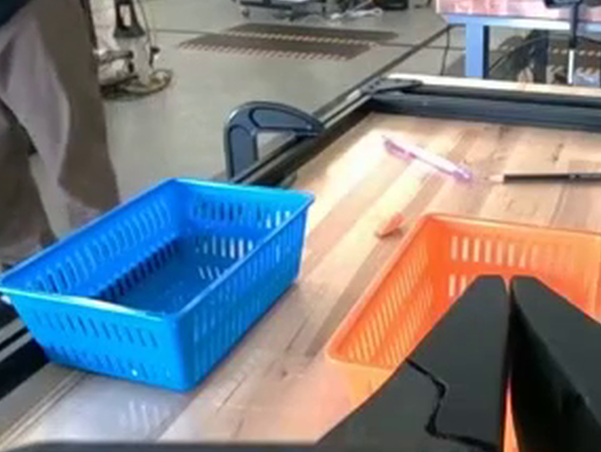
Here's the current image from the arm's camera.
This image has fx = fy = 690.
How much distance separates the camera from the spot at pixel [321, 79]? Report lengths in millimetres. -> 3983
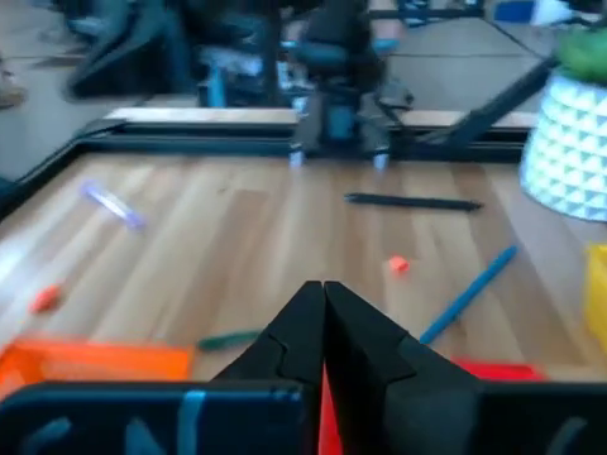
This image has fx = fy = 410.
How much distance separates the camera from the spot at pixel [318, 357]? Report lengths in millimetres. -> 65
